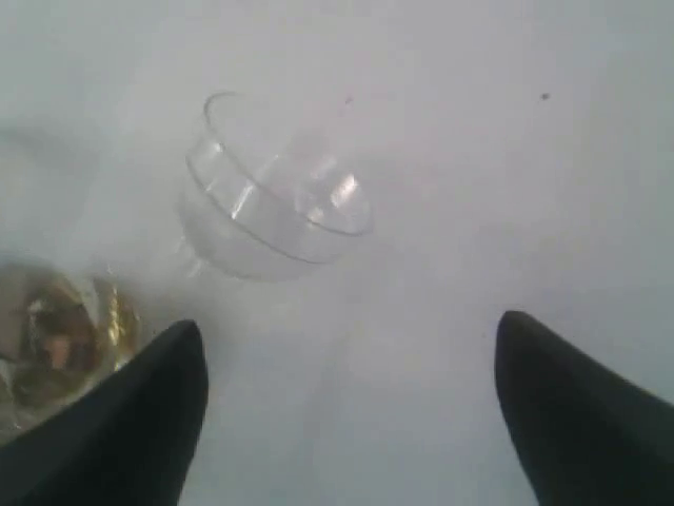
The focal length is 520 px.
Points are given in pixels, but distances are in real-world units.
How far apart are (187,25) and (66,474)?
309mm

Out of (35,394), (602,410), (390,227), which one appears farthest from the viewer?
(390,227)

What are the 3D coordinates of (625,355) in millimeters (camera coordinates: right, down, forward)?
(125, 55, 227)

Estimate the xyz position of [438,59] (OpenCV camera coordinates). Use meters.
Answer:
(0.056, -0.092, 0.284)

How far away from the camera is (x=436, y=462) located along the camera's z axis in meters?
0.230

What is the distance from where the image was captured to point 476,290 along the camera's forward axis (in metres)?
0.247

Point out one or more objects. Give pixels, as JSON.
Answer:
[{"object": "clear dome lid", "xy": [275, 207]}]

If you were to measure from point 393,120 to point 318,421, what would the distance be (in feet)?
0.516

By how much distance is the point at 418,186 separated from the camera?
0.267 meters

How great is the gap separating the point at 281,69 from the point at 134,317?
0.161 meters

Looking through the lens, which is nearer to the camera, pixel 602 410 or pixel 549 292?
pixel 602 410

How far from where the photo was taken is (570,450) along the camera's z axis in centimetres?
8.6

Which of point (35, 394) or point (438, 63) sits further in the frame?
point (438, 63)

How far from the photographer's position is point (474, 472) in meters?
0.226

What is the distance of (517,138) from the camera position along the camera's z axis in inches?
10.35

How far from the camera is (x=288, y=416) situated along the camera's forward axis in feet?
0.812

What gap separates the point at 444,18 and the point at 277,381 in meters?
0.214

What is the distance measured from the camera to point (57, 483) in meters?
0.063
